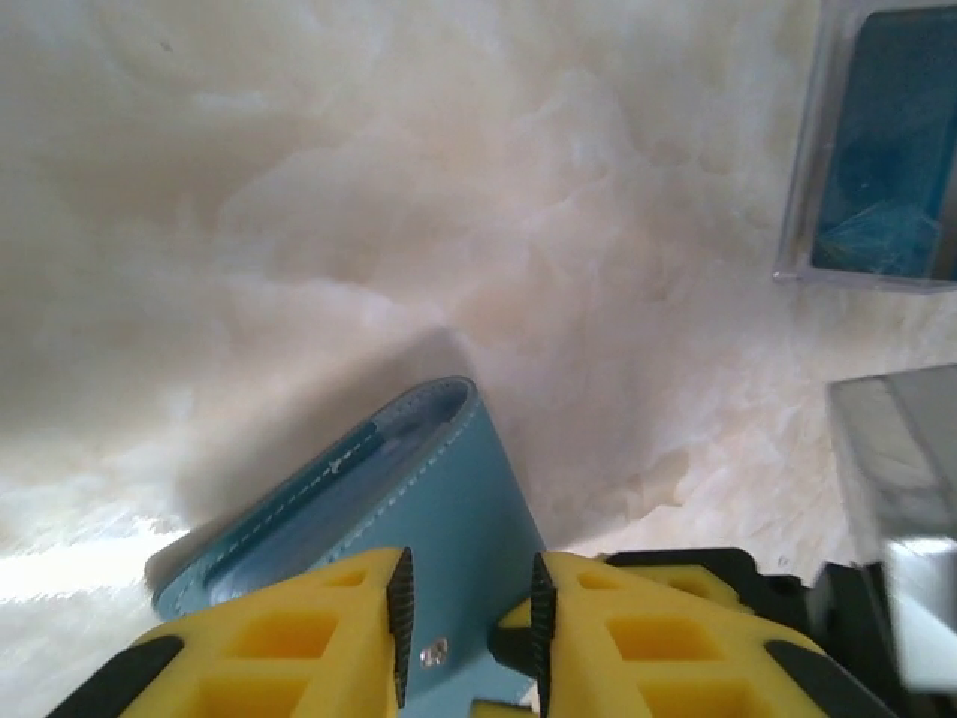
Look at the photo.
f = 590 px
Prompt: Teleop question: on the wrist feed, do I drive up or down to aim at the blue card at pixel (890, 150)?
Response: Up.

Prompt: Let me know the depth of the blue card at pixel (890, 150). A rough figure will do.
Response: 22 cm, roughly.

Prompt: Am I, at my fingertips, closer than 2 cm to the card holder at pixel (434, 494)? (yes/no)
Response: no

